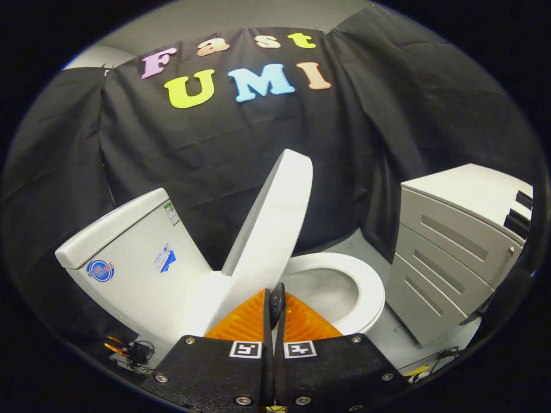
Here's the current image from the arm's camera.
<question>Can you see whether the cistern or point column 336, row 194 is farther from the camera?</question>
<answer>point column 336, row 194</answer>
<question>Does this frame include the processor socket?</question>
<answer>no</answer>
